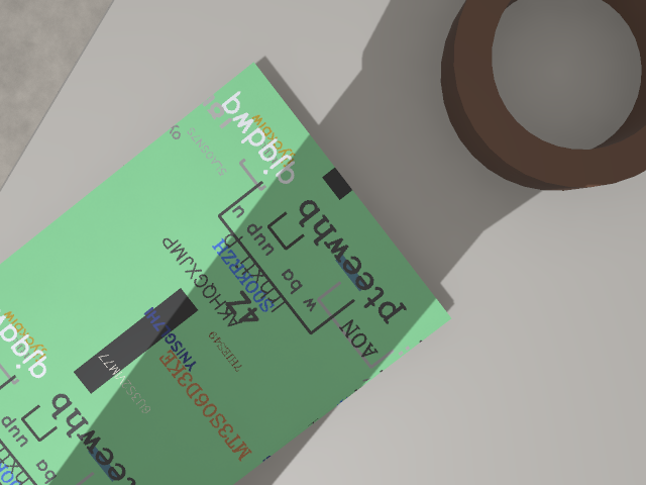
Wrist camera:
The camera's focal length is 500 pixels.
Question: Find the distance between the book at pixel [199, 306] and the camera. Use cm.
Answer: about 22.2 cm

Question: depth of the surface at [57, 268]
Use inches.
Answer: about 8.7 in

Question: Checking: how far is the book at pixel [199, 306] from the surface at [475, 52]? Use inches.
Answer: about 6.3 in

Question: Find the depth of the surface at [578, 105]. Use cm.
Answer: about 22.8 cm

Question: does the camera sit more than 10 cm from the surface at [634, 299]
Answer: yes

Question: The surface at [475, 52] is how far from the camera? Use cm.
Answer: about 20.4 cm

